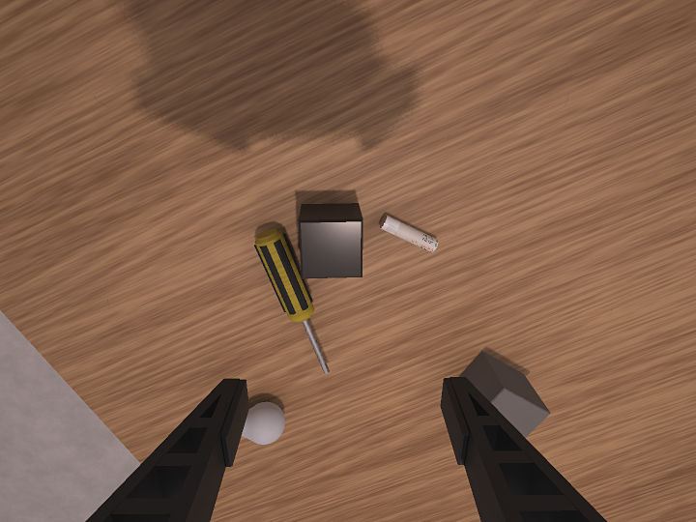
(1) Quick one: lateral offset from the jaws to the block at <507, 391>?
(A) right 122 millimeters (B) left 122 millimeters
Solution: A
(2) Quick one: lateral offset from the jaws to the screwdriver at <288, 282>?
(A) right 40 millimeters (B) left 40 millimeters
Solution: B
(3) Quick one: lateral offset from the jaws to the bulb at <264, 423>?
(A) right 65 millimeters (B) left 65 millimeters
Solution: B
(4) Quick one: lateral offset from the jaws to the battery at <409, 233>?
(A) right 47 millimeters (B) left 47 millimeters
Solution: A
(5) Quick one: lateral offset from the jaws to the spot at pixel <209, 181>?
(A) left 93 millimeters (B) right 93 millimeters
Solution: A
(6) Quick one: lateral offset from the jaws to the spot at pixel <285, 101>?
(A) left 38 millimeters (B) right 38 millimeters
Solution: A
